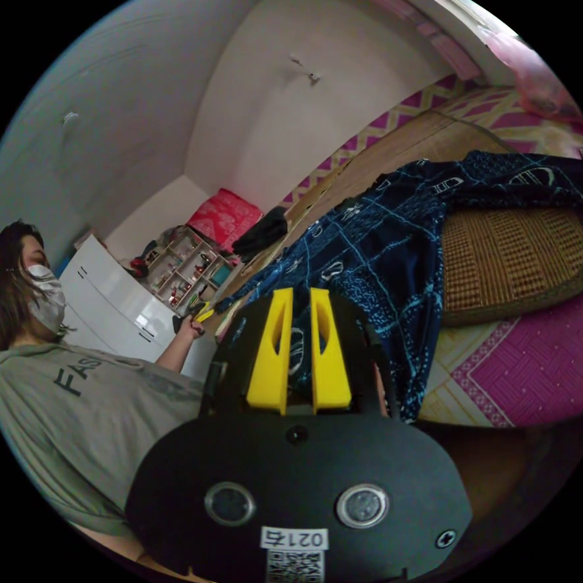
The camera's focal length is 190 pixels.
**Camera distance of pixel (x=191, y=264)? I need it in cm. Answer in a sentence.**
Looking through the camera, pixel (x=191, y=264) is about 289.0cm away.

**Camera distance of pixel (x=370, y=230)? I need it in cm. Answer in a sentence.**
Looking through the camera, pixel (x=370, y=230) is about 33.3cm away.

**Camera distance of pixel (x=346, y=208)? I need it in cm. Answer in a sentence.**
Looking through the camera, pixel (x=346, y=208) is about 50.6cm away.

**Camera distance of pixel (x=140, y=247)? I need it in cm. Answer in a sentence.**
Looking through the camera, pixel (x=140, y=247) is about 249.8cm away.

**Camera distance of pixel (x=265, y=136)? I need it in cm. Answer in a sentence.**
Looking through the camera, pixel (x=265, y=136) is about 182.0cm away.

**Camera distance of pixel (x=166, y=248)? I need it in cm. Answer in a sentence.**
Looking through the camera, pixel (x=166, y=248) is about 261.6cm away.

